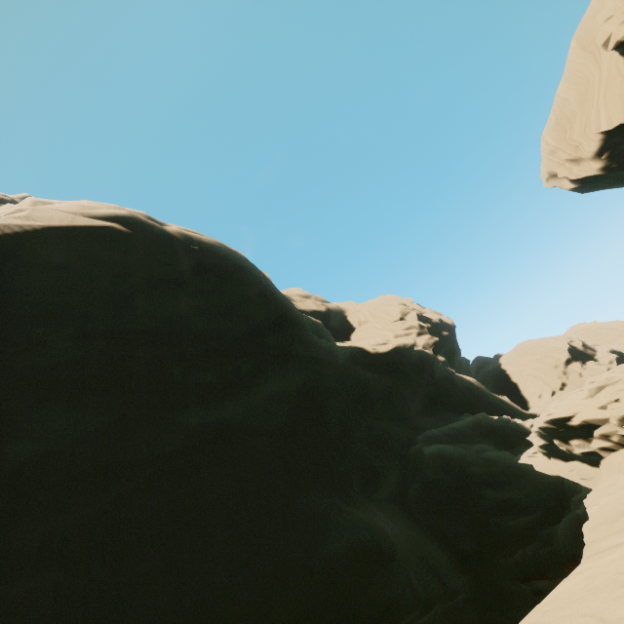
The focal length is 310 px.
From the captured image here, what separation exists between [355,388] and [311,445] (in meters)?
9.36

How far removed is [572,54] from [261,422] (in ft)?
115

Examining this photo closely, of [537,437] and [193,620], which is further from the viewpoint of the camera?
[537,437]

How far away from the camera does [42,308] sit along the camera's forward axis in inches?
662

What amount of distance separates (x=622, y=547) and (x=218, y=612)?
1373cm

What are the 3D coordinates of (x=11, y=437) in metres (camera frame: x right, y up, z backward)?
(-11.93, -4.97, -12.38)

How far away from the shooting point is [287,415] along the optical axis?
80.1ft

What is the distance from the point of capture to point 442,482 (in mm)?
22656

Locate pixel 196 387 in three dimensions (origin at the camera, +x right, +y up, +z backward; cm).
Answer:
(-729, -477, -1969)

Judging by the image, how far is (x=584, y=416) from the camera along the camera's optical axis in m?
13.1

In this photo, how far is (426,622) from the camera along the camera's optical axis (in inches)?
656

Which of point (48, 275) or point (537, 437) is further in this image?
point (48, 275)

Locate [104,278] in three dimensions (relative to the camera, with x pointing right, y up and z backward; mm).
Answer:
(-13022, 2114, -19609)

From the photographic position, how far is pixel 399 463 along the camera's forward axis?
2580 cm

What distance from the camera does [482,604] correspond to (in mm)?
18688

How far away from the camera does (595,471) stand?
47.7 feet

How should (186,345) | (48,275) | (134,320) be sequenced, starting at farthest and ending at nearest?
1. (186,345)
2. (134,320)
3. (48,275)

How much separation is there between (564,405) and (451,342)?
48755 millimetres

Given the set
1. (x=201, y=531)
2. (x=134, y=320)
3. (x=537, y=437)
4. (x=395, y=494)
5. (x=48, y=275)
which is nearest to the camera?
(x=201, y=531)

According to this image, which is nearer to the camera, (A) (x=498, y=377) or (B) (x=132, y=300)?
(B) (x=132, y=300)

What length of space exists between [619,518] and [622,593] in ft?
23.6

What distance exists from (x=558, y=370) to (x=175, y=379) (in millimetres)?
54508

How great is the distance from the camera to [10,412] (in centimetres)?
1236
